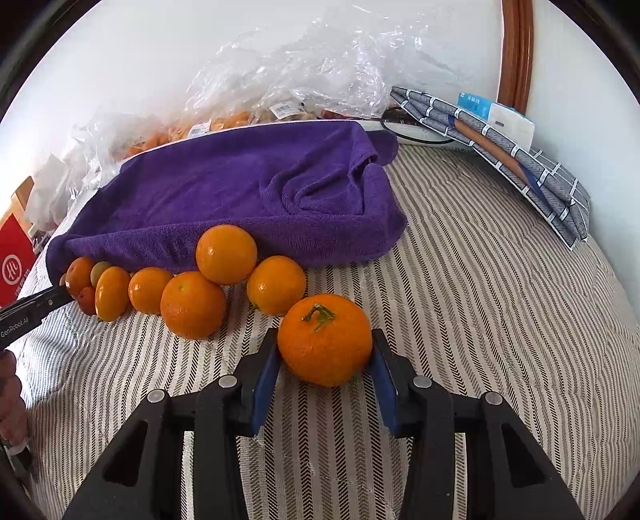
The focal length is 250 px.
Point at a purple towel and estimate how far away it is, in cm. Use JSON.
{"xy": [310, 190], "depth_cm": 20.3}
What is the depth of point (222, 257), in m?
0.12
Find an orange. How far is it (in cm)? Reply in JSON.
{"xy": [325, 343], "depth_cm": 9.2}
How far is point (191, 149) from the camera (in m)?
0.28
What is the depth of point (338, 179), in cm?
21.6
